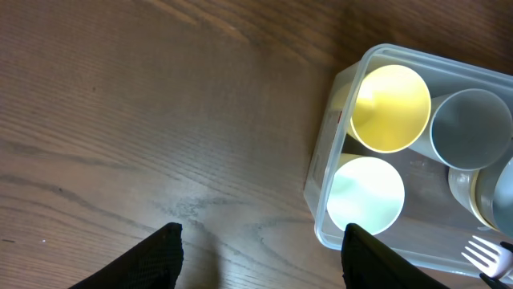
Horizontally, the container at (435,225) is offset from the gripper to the right.
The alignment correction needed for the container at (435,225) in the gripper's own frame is 0.24 m to the right and 0.18 m down.
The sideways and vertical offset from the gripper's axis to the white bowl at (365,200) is 0.10 m to the right and 0.08 m down.
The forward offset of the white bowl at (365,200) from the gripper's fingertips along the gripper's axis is 0.13 m.
